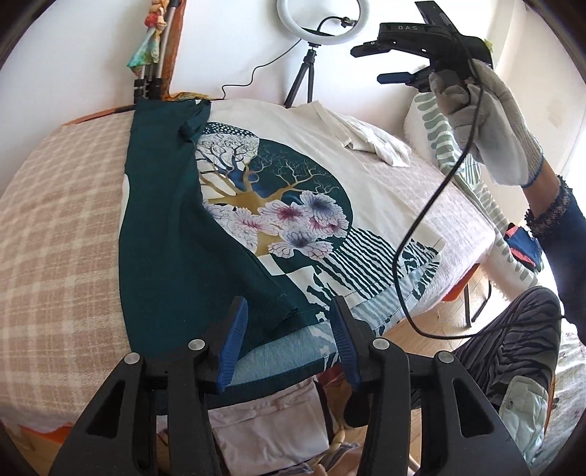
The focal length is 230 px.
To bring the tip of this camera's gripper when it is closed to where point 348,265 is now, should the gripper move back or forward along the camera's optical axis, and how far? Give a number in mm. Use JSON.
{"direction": "forward", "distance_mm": 72}

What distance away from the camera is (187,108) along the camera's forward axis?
371 millimetres

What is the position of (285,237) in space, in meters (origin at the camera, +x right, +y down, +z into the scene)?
(-0.003, -0.005, 0.206)

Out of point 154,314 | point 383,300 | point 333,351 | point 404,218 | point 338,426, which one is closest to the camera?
point 154,314

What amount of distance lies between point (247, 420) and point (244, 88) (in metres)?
0.812

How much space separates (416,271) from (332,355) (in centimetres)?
15.4

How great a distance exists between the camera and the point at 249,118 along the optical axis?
0.410 meters

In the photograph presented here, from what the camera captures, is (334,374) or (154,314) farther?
(334,374)

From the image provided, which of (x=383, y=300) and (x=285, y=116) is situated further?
(x=285, y=116)

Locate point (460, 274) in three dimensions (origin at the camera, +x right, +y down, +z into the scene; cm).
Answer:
(27.7, 5.1, 28.2)

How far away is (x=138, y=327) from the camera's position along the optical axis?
0.116 m

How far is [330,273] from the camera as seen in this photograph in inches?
7.52

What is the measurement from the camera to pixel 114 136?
26.9 centimetres

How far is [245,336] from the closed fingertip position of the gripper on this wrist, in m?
0.037

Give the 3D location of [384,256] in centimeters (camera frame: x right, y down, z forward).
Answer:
(10.2, 1.4, 22.6)

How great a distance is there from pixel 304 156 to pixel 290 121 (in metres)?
0.165

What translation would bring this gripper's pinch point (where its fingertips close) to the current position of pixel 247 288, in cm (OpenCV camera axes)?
(-2.8, -0.3, 2.1)

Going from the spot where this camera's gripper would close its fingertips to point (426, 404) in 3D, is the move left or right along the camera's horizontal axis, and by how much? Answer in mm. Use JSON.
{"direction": "right", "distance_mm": 46}

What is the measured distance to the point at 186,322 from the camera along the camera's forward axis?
0.129 meters

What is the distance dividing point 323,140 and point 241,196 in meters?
0.260

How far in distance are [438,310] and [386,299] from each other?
77.1 cm

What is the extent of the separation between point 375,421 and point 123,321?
15.5 cm

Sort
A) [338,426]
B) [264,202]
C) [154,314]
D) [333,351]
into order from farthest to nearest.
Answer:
[338,426], [264,202], [333,351], [154,314]

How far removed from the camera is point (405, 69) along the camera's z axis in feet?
2.041

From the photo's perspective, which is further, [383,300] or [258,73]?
[258,73]

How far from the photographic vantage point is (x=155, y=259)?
15.0cm

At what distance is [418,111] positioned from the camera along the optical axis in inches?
28.06
